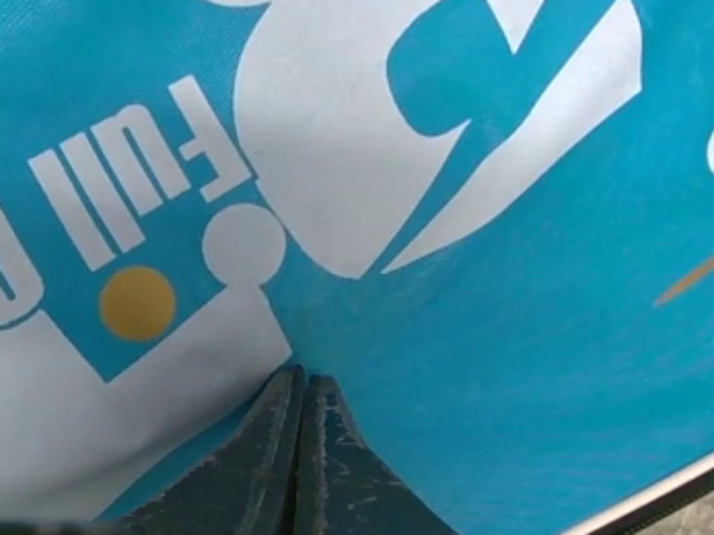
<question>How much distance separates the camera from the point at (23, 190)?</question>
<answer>~11.5 centimeters.</answer>
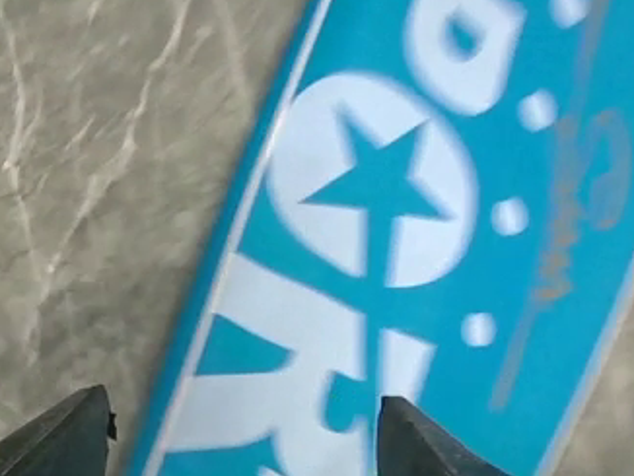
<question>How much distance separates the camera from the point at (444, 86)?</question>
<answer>~38.2 centimeters.</answer>
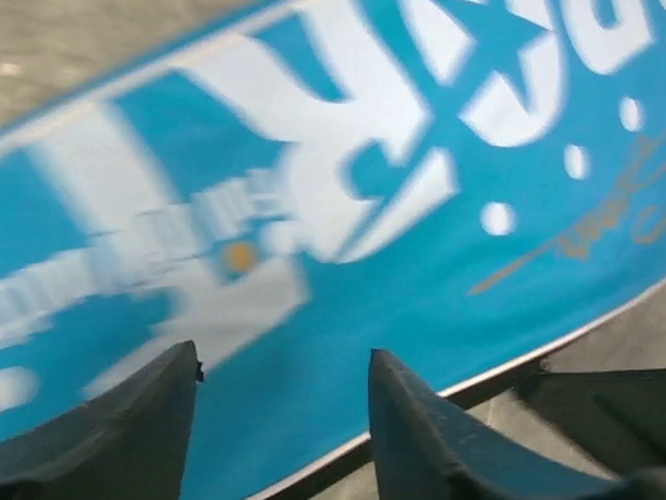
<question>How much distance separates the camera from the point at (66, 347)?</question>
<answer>~19.3 centimeters.</answer>
